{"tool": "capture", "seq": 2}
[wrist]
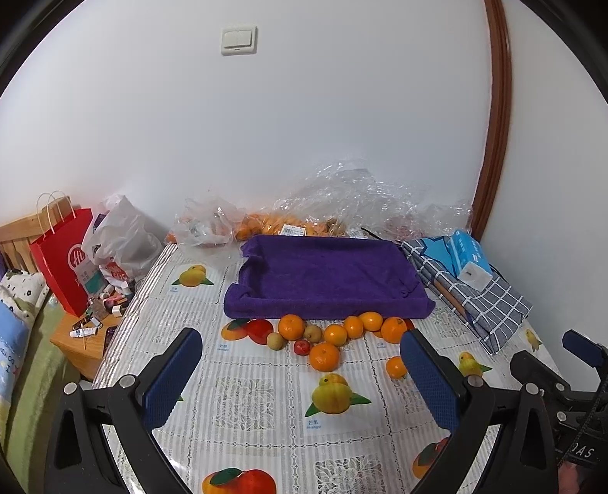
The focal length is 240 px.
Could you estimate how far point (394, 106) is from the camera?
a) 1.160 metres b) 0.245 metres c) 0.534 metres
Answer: c
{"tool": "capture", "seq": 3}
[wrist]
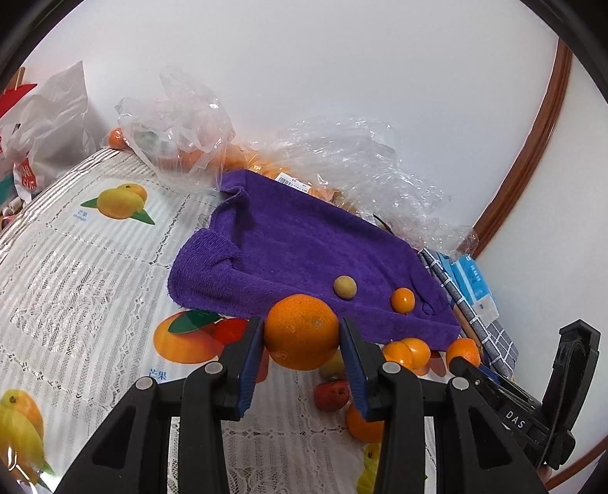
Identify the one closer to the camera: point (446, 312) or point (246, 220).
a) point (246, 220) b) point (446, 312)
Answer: a
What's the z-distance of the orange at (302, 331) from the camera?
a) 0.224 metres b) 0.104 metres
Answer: b
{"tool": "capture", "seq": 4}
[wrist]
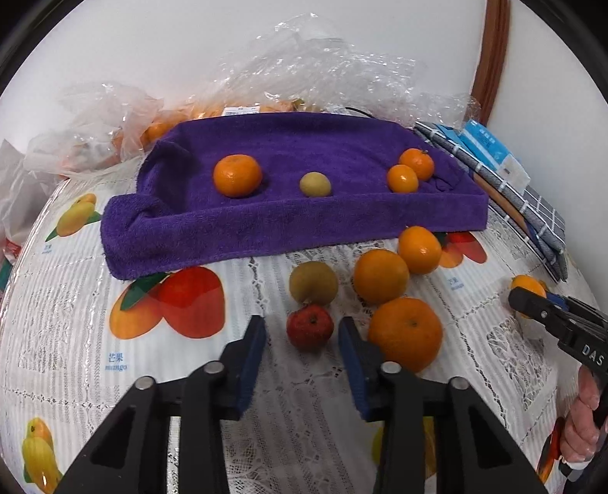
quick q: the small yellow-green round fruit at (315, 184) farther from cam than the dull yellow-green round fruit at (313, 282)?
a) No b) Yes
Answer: b
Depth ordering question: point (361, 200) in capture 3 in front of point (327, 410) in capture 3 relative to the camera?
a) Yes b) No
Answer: b
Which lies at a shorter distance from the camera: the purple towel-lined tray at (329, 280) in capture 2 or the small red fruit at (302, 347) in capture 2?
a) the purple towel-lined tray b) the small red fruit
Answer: b
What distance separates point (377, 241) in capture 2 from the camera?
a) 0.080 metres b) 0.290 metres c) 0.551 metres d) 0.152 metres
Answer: c
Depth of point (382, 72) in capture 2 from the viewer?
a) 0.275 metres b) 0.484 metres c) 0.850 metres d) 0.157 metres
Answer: b
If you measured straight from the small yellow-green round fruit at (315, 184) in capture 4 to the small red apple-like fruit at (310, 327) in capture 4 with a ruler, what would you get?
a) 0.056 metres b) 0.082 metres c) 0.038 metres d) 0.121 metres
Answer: d
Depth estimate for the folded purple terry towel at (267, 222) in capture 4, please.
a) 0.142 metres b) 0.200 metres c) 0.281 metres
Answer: a
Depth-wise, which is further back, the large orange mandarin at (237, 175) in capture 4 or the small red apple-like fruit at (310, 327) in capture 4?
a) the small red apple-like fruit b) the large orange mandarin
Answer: b
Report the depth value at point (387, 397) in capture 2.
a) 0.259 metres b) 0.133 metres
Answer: a
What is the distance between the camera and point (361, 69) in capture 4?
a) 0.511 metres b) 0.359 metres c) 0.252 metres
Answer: b
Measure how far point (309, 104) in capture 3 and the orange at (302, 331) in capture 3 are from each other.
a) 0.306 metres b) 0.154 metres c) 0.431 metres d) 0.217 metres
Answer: c
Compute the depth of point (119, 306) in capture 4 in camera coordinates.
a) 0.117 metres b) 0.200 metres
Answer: a
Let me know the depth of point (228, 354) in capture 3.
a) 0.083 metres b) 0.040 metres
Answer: a
